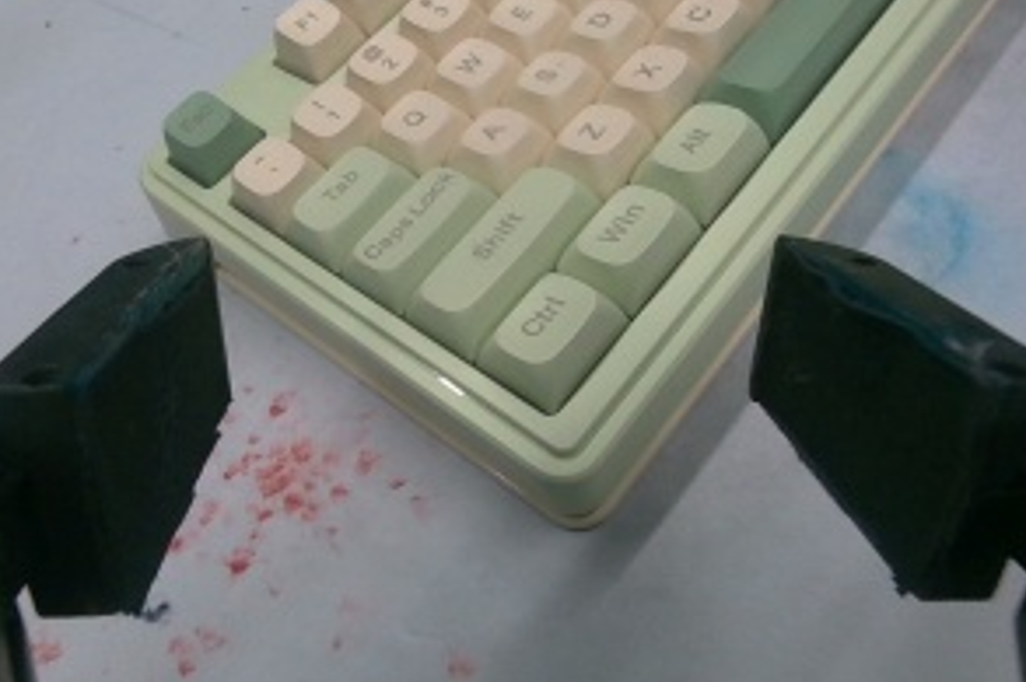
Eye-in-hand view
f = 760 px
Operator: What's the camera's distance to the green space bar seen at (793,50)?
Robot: 15.0 cm
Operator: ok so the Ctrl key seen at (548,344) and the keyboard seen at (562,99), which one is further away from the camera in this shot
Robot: the keyboard
